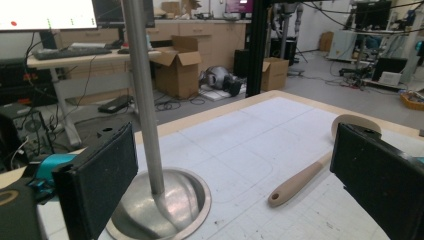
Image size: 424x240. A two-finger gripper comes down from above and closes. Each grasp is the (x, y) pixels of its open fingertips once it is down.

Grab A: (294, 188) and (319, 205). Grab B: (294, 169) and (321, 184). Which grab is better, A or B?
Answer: B

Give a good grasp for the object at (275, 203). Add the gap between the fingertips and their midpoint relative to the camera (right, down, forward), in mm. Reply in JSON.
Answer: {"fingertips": [[290, 175], [313, 188]], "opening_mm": 40, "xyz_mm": [144, 99, 348]}

